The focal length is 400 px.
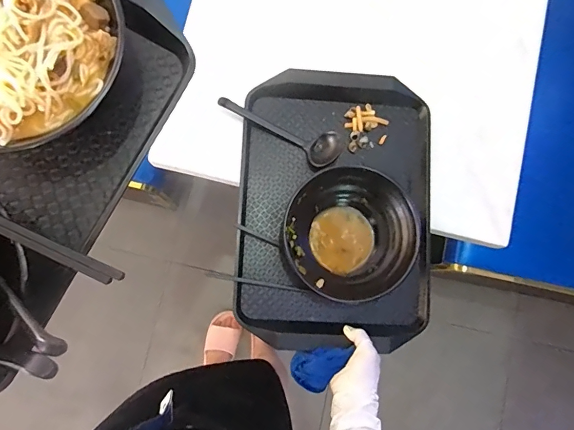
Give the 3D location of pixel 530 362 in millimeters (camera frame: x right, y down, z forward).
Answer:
(830, 506, 1379)

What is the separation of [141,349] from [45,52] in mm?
1103

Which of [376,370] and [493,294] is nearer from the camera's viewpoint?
[376,370]

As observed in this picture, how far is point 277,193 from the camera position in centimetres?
64.0

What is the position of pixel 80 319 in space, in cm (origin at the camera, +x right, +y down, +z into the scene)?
(-65.7, 33.3, 125.3)

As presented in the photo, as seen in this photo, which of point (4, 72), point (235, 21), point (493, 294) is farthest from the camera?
point (493, 294)

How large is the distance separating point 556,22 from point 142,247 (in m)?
1.553

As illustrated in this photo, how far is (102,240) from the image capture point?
4.218 feet

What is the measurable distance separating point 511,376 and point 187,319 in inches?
42.71

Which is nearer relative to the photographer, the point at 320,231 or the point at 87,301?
the point at 320,231

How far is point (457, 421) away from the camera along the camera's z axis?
138.7cm

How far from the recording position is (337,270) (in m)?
0.597

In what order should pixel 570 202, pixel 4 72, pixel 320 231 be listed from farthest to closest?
pixel 570 202, pixel 320 231, pixel 4 72

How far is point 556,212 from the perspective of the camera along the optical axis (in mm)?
1267

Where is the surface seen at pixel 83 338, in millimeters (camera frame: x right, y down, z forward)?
(-640, 388, 1240)

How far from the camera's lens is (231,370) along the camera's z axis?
2.746 feet

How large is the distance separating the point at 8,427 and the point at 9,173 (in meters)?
1.122

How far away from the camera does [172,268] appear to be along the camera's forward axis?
51.53 inches

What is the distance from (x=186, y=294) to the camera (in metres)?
1.294

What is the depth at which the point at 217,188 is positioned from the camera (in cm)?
131.5

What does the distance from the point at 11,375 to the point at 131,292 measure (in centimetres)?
99.3

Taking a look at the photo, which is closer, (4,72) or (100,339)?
(4,72)

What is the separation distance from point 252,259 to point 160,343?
79.1 cm
